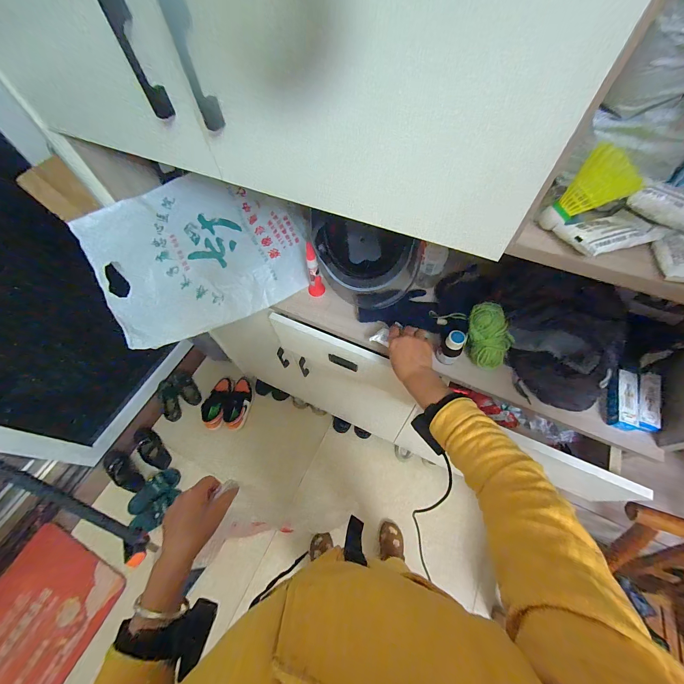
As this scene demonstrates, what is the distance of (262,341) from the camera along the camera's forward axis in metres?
1.56

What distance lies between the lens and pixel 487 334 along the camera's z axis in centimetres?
56.7

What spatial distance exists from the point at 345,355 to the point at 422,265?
2.777ft

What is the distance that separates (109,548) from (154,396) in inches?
26.49

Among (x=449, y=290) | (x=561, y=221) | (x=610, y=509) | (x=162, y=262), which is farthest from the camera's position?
(x=610, y=509)

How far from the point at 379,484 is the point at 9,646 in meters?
1.54

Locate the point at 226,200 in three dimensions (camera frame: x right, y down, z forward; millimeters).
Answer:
(-253, -312, 657)

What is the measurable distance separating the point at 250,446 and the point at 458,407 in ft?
4.11

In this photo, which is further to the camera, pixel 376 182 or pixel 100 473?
pixel 100 473

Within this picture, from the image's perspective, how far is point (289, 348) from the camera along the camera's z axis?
5.021 feet

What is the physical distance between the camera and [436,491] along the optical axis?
1.23 m

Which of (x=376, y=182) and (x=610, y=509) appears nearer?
(x=376, y=182)

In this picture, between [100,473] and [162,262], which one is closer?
[162,262]

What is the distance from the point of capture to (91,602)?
1205 millimetres

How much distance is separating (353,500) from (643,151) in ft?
4.42

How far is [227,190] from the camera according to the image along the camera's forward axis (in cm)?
66.0

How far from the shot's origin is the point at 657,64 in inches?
9.83

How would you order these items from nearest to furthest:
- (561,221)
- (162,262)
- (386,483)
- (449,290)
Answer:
(561,221)
(162,262)
(449,290)
(386,483)

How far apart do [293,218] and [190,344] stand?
4.057 feet

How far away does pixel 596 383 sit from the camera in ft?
1.67

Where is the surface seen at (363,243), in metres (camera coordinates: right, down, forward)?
(0.051, -0.234, 0.711)

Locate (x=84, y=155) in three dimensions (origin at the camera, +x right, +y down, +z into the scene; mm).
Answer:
(-504, -367, 586)

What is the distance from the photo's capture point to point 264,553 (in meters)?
1.20
